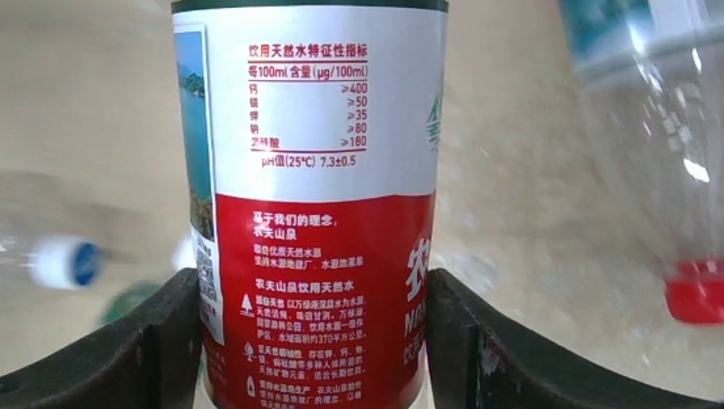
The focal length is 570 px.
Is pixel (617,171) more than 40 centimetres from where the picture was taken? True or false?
false
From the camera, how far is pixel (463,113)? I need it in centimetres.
Roughly 27.9 centimetres.
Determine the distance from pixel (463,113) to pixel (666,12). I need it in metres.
Best guess: 0.099 metres.
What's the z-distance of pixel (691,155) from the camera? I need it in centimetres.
Maybe 21.1 centimetres.
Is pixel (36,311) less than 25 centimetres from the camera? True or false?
false
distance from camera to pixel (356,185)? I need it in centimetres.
Roughly 10.5 centimetres.
